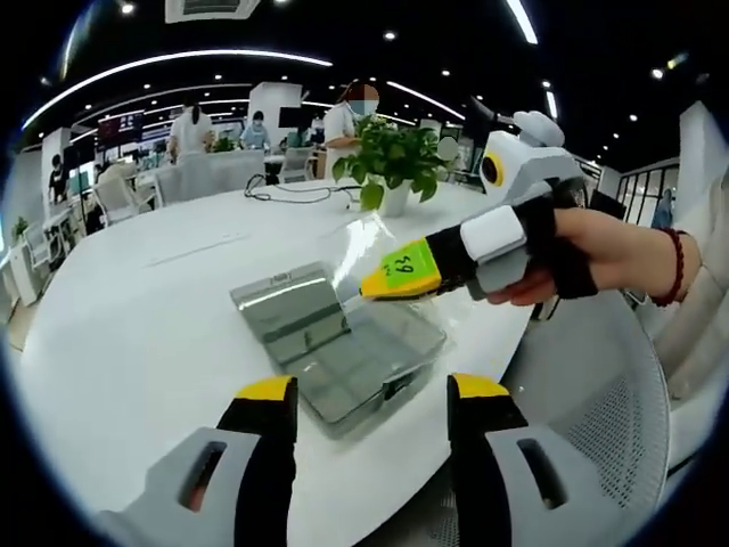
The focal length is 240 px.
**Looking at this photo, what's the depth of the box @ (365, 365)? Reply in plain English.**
255 millimetres, roughly.

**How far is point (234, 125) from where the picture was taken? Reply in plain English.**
4413 millimetres from the camera.

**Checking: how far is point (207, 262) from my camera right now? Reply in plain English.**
Depth: 402 millimetres.

